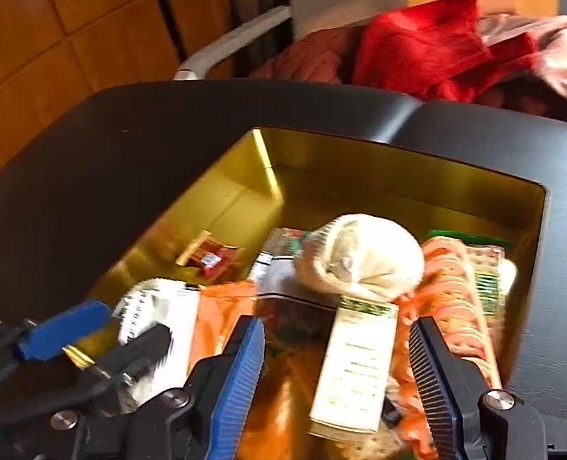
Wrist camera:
In the real scene, the surface at 551,335 and the red packet at pixel 210,255 are separated by 26.2 cm, point to point.
The distance separating the gold tin at pixel 268,174 and the white printed packet at pixel 154,304 is roughly 22.3 cm.
As for the red packet at pixel 210,255 and the small yellow box at pixel 358,367, the farther away is the red packet.
In this image, the depth of the white printed packet at pixel 154,304 is roughly 20.3 cm.
Measured point to point, the surface at 230,215 and the surface at 159,370 are 21.5 cm apart.
Going straight from the orange plastic holder at pixel 454,285 to the small yellow box at pixel 358,367 covers 6.9 cm.
The surface at 531,0 lies at a distance from the surface at 131,224 of about 90.6 cm.
The distance from the camera to the surface at 131,224 exceeds that to the surface at 551,335 by 21.3 cm.
